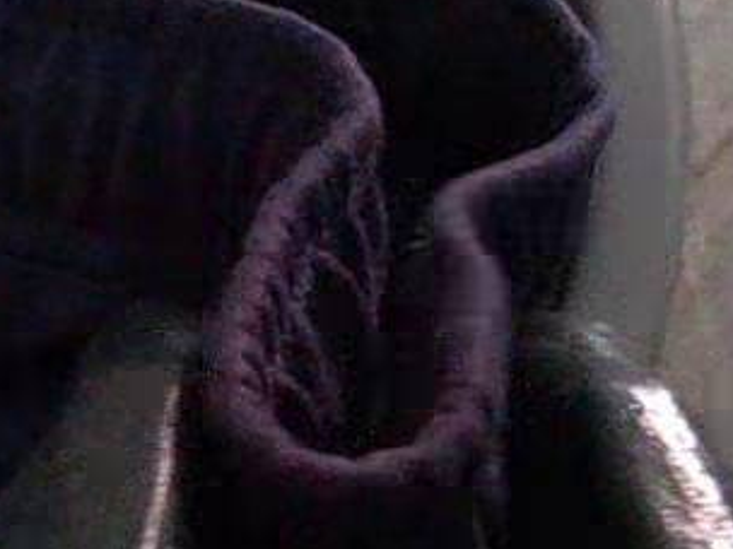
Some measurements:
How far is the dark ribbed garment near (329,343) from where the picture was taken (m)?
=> Maybe 0.088 m.
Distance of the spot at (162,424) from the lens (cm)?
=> The spot at (162,424) sits about 6.8 cm away.
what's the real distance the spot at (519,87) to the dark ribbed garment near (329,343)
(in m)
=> Straight line: 0.059 m.
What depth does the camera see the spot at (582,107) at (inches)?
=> The spot at (582,107) sits about 4.8 in away.
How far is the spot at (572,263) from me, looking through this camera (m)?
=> Looks like 0.121 m.
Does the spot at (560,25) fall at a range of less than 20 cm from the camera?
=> Yes.
